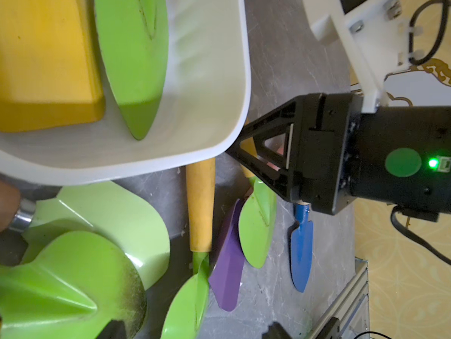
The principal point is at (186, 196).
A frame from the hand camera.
> Assuming the axes x right, y up, z backward, what is the location of the purple shovel in mm relative to the camera?
(32, -74, -228)
> vector from the fingertips to the green blade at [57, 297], camera axes (x right, y up, z backward), in mm?
(-66, 1, -32)
